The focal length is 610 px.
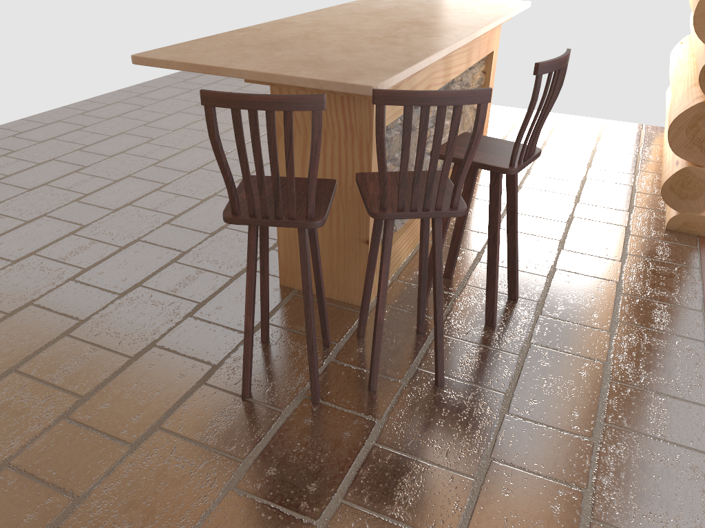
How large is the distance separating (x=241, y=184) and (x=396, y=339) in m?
1.10

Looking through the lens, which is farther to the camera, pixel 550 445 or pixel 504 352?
pixel 504 352

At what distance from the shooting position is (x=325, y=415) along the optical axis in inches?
100

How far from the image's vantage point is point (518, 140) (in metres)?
2.65

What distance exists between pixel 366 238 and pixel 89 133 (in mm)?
3868

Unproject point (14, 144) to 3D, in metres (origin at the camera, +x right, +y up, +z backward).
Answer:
(-3.01, 1.07, -5.44)

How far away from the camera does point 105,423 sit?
2.48 m

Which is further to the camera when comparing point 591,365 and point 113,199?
point 113,199

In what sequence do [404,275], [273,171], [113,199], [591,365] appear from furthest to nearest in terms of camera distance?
[113,199]
[404,275]
[591,365]
[273,171]

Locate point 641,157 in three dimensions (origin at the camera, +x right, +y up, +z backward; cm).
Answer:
(257, 95, -544)

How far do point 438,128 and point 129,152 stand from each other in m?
3.95

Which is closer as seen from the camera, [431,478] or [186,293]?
[431,478]

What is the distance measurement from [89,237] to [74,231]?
0.49 ft

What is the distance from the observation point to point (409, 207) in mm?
2318

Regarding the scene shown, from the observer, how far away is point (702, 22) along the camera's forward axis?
3.48m

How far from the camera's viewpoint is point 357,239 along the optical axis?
3083 millimetres

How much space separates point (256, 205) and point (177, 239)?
176 centimetres

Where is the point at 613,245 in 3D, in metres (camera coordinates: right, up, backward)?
(1.69, 0.12, -3.94)

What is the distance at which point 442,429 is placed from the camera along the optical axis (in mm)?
2491

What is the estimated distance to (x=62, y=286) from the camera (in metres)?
3.39

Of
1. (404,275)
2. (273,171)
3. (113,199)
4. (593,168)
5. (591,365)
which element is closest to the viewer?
(273,171)

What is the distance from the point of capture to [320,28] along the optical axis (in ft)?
11.4

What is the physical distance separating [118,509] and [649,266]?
10.4 ft
